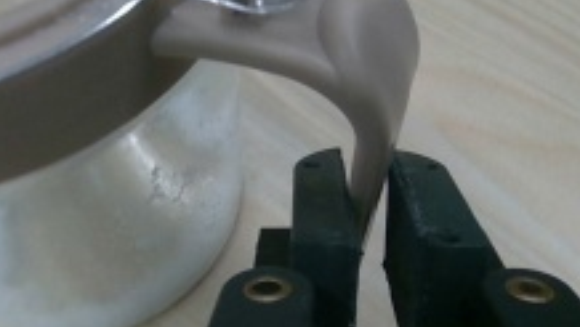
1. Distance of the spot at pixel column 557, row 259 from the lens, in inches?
~5.9 inches
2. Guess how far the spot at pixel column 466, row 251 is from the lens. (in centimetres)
~7.3 centimetres
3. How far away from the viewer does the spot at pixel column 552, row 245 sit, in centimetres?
~15.1 centimetres
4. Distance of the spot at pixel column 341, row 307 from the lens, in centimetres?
~7.5 centimetres
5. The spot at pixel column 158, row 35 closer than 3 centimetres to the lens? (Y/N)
N
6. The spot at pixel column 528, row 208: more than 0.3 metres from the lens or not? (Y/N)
N
